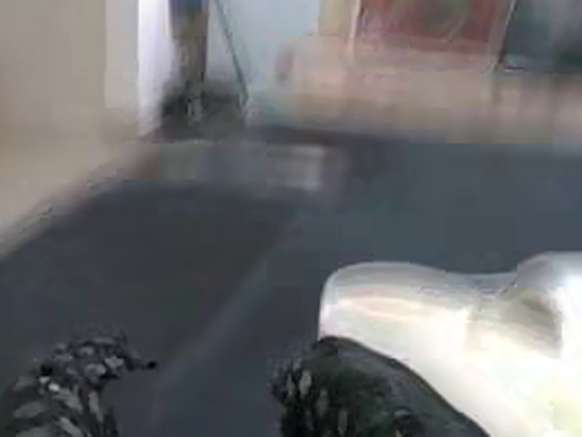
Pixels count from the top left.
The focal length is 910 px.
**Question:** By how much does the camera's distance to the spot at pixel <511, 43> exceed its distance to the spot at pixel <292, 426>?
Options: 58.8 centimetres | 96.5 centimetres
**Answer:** 96.5 centimetres

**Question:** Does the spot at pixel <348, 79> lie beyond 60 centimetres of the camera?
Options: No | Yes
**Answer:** Yes

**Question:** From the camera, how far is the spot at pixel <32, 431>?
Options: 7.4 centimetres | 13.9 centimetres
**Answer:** 7.4 centimetres

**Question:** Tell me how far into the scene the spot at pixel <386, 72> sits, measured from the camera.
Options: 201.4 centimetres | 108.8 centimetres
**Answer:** 108.8 centimetres

